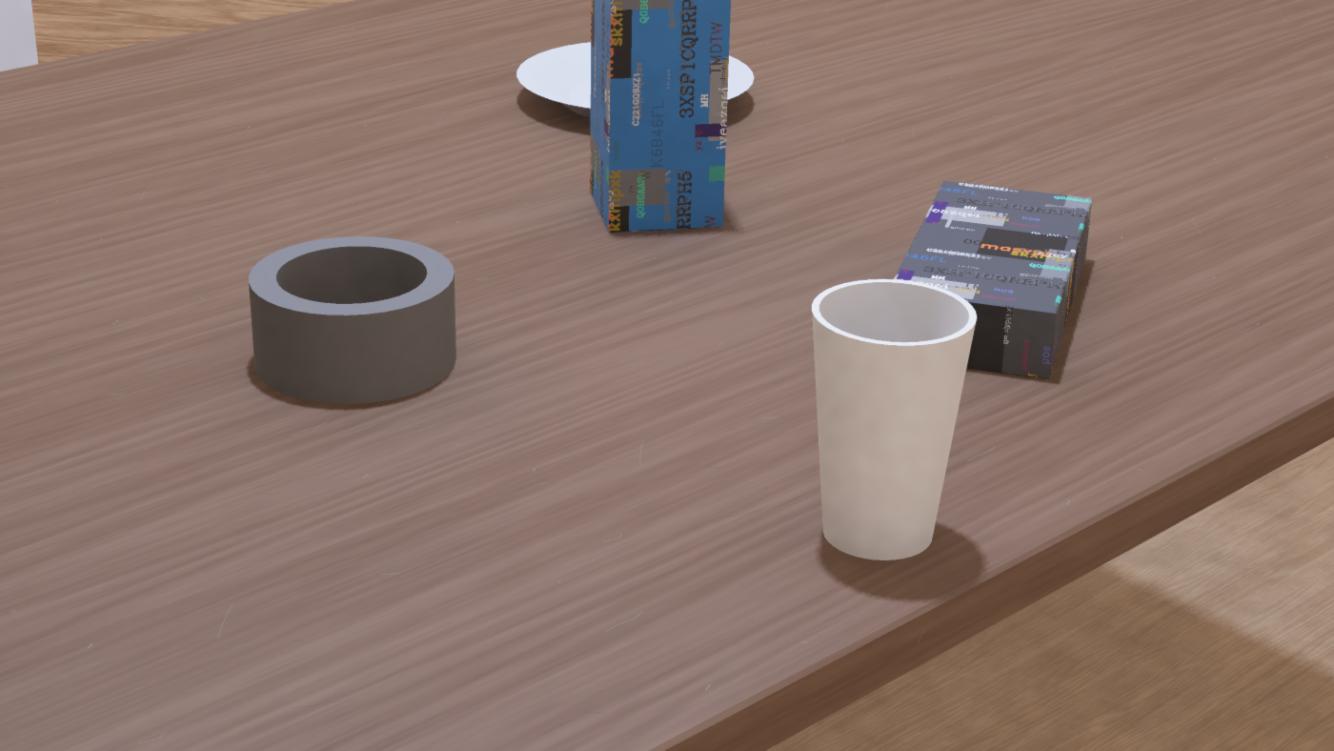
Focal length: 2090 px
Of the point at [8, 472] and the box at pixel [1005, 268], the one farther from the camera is the box at pixel [1005, 268].
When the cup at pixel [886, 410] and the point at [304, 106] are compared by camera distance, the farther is the point at [304, 106].
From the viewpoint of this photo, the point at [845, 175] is 1.35 m away.
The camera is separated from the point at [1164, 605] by 2.56 m.
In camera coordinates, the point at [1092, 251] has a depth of 1.24 m.
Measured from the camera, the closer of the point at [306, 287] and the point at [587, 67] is the point at [306, 287].
